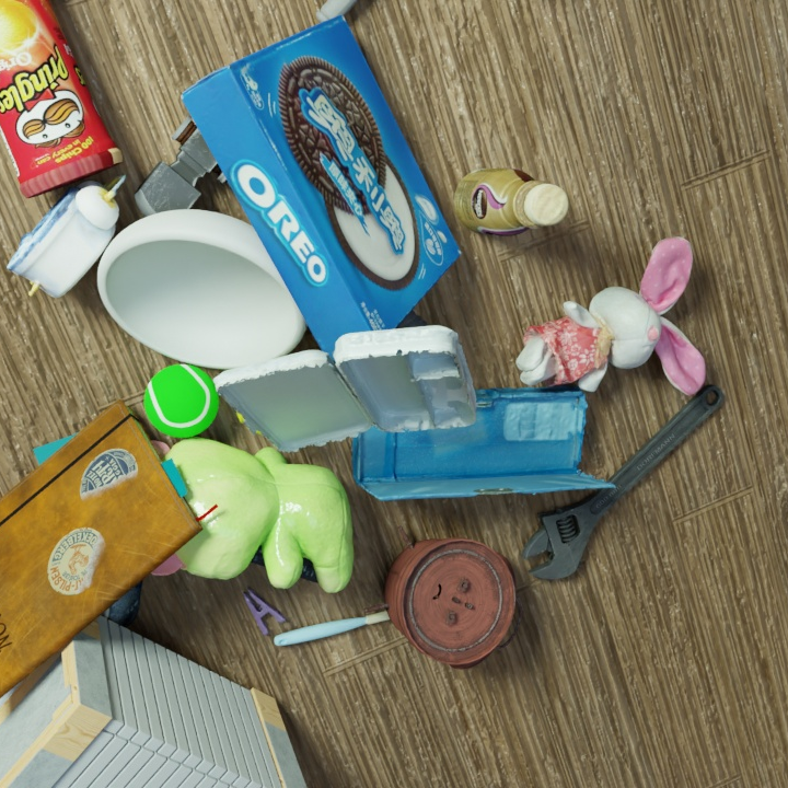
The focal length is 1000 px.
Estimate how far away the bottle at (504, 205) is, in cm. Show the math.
Edges: (452, 201), (569, 202)
Actual size ≈ 10.0 cm
Size in pixels = sqrt((569 - 452)^2 + (202 - 201)^2) = 117 px
Depth = focal length * actual size / size in pixels = 1000 * 10.0 / 117 = 85.5 cm
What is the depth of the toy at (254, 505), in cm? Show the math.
Edges: (156, 571), (353, 570)
Actual size ≈ 17.4 cm
Size in pixels = sqrt((353 - 156)^2 + (571 - 570)^2) = 197 px
Depth = focal length * actual size / size in pixels = 1000 * 17.4 / 197 = 88.3 cm
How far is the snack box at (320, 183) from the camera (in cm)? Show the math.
Edges: (259, 50), (397, 326)
Actual size ≈ 25.3 cm
Size in pixels = sqrt((397 - 259)^2 + (326 - 50)^2) = 309 px
Depth = focal length * actual size / size in pixels = 1000 * 25.3 / 309 = 81.9 cm
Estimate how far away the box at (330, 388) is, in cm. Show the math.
Edges: (220, 395), (466, 360)
Actual size ≈ 20.2 cm
Size in pixels = sqrt((466 - 220)^2 + (395 - 360)^2) = 248 px
Depth = focal length * actual size / size in pixels = 1000 * 20.2 / 248 = 81.5 cm
